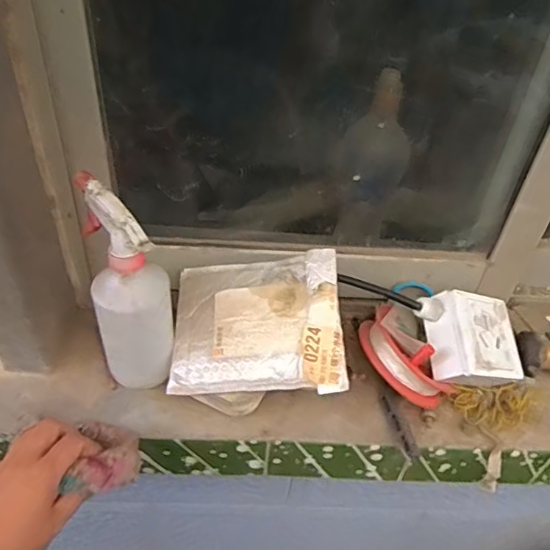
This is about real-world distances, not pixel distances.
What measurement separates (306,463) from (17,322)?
324 mm

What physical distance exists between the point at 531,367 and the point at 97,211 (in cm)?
44.6

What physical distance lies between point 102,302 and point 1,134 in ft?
0.524

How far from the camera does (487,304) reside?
53.5cm

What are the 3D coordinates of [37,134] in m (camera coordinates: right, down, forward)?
(-0.219, -0.130, 0.479)

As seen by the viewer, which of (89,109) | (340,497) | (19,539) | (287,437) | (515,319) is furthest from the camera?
(340,497)

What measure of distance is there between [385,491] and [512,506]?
183 millimetres

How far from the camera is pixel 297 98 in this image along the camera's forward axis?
18.91 inches

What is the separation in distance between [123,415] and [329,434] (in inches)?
8.17

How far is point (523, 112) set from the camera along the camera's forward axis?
0.511m

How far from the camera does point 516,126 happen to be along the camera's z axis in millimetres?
521

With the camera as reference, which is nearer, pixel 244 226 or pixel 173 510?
pixel 244 226

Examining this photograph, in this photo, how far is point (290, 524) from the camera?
0.794 m

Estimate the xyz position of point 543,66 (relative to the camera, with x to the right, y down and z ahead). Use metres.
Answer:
(0.249, -0.193, 0.480)

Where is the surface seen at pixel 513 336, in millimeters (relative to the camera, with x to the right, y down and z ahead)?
(247, 64, 537)

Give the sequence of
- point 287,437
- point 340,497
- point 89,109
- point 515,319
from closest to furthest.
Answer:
point 89,109 → point 287,437 → point 515,319 → point 340,497

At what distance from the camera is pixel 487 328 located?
0.517m

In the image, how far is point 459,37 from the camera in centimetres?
44.3

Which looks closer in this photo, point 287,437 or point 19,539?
point 19,539

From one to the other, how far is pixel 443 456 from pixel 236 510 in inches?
14.11

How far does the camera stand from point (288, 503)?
0.740 m

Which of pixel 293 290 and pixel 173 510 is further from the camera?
pixel 173 510

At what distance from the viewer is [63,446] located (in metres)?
0.440
